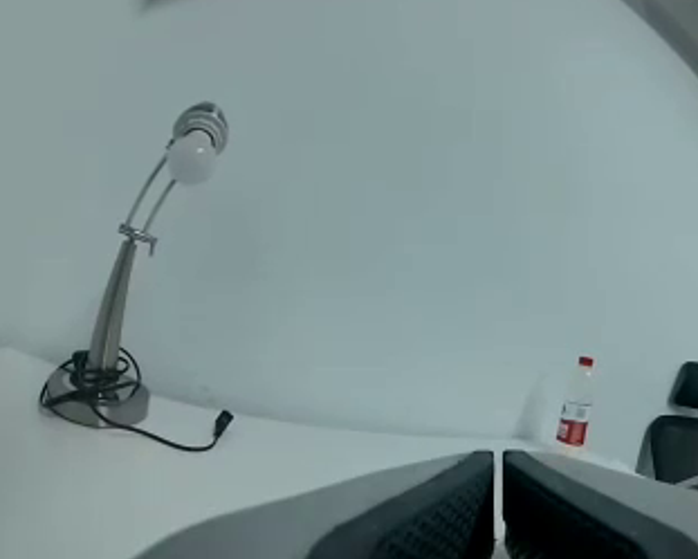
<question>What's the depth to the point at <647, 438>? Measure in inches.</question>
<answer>28.3</answer>
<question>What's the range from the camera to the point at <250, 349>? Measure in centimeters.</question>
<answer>64.3</answer>
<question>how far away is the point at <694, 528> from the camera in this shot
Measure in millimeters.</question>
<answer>31</answer>
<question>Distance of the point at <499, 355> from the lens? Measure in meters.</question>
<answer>0.687</answer>
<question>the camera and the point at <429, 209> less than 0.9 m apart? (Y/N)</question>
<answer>Y</answer>
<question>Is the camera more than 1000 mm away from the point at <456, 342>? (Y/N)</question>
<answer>N</answer>
